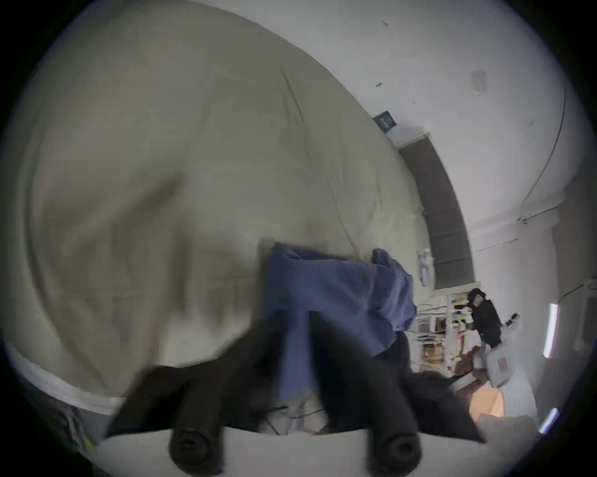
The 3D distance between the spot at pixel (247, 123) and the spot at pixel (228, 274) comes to 174 mm.
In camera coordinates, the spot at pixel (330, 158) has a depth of 265 mm.
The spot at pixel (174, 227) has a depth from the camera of 116 mm.
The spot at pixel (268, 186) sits 177 mm from the camera.
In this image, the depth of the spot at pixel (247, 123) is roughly 178 mm.
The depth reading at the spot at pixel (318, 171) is 237 mm.
